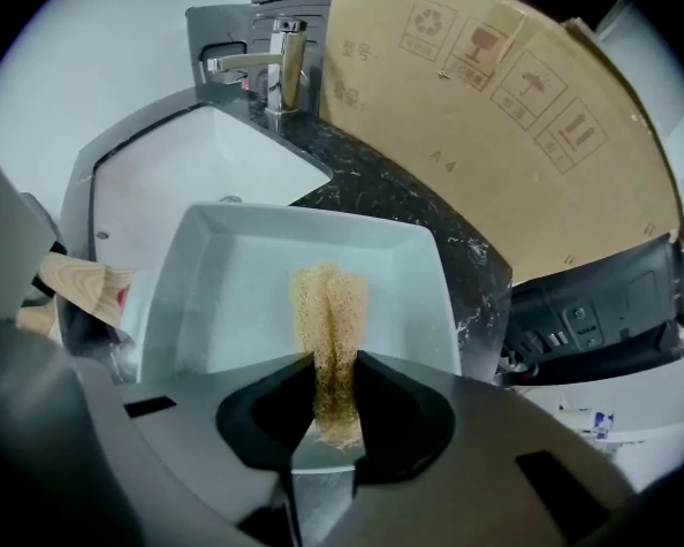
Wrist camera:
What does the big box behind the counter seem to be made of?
It seems to be made of brown cardboard.
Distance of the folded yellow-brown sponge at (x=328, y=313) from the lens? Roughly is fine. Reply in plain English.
The camera is 0.10 m from the folded yellow-brown sponge at (x=328, y=313).
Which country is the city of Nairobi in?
Kenya
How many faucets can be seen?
There is one faucet.
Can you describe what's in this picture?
A black-tipped gripper holds a tan, porous sponge over a pale square dish beside a sink with a faucet, with a large cardboard box standing behind the dark counter.
